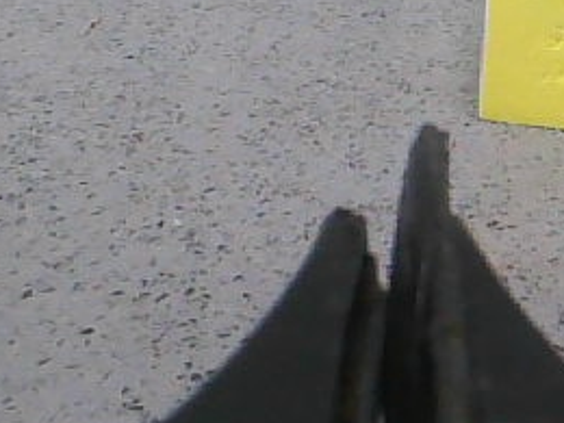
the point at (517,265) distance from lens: 263 mm
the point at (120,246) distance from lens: 278 mm
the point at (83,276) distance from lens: 268 mm
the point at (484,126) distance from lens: 322 mm
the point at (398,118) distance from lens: 329 mm
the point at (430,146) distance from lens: 134 mm
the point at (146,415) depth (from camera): 228 mm
